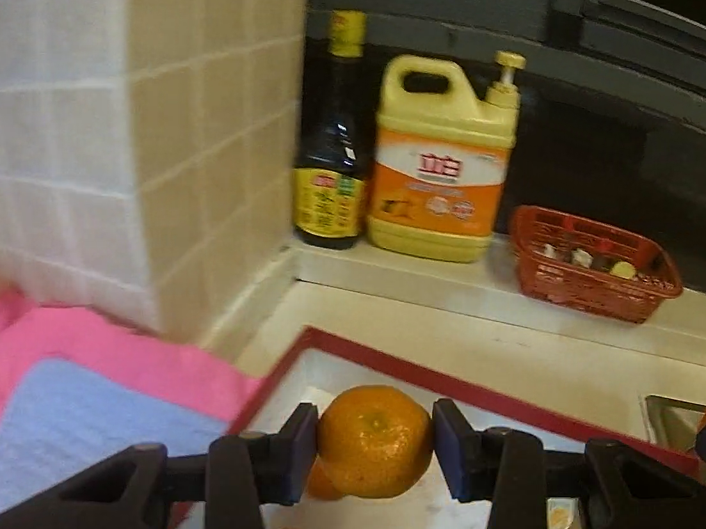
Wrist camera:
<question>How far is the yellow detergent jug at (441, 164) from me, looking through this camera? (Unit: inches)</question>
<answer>about 18.9 in</answer>
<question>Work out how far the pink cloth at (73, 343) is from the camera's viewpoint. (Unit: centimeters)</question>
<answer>about 31.4 cm</answer>
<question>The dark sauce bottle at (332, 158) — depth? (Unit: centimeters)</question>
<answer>about 49.0 cm</answer>
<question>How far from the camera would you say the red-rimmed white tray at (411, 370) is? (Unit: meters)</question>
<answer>about 0.317 m</answer>
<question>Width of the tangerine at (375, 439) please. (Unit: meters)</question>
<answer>about 0.034 m</answer>
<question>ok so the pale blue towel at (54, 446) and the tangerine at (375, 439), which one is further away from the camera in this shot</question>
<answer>the pale blue towel</answer>
